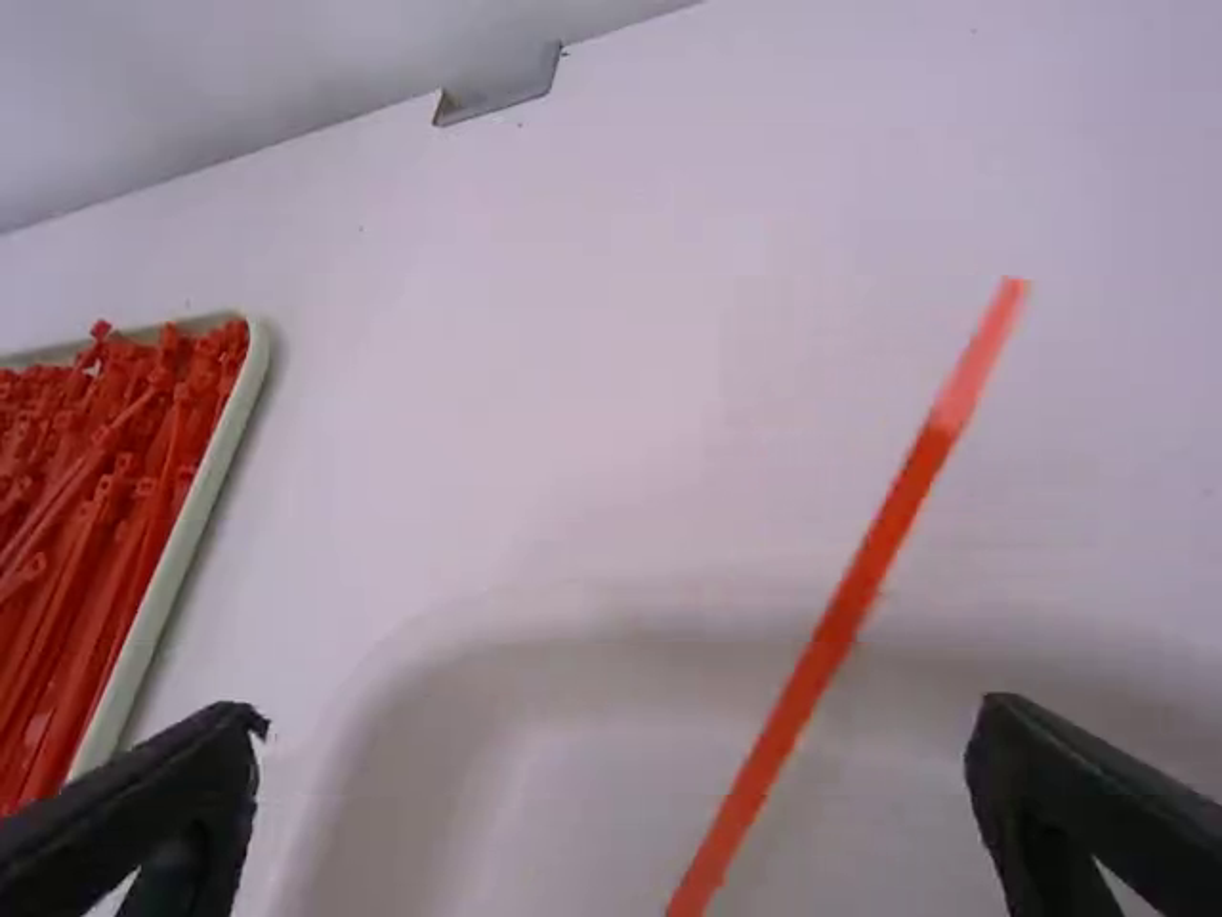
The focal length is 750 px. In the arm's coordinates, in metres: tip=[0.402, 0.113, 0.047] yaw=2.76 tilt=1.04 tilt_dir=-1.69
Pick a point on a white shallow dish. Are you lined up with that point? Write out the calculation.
White shallow dish: at (138, 650)
Where the gripper would land if lowered vertically: (776, 807)
Gap right in the picture ≈ -0.211 m
Gap up in the picture ≈ 0.058 m
Picture right, in the arm's axes = (cos(yaw), sin(yaw)) = (cos(2.76), sin(2.76)) = (-0.928, 0.372)
Picture up, in the arm's axes = (-sin(yaw), cos(yaw)) = (-0.372, -0.928)
Move = gap right × picture right + gap up × picture up = -0.211 × (-0.928, 0.372) + 0.058 × (-0.372, -0.928) = (0.174, -0.132) m
Goal = tip + move = (0.402, 0.113) + (0.174, -0.132) = (0.576, -0.019) m
Length of the move = √(0.174² + (-0.132)²) = 0.218 m
Lined up (within 0.02 m)? 0.218 ≥ 0.02, so no
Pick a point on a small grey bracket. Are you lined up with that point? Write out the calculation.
Small grey bracket: at (461, 106)
Where the gripper would land if lowered vertically: (776, 807)
Gap right in the picture ≈ -0.117 m
Gap up in the picture ≈ 0.316 m
Picture right, in the arm's axes = (cos(yaw), sin(yaw)) = (cos(2.76), sin(2.76)) = (-0.928, 0.372)
Picture up, in the arm's axes = (-sin(yaw), cos(yaw)) = (-0.372, -0.928)
Move = gap right × picture right + gap up × picture up = -0.117 × (-0.928, 0.372) + 0.316 × (-0.372, -0.928) = (-0.009, -0.337) m
Goal = tip + move = (0.402, 0.113) + (-0.009, -0.337) = (0.393, -0.224) m
Length of the move = √((-0.009)² + (-0.337)²) = 0.337 m
Lined up (within 0.02 m)? 0.337 ≥ 0.02, so no
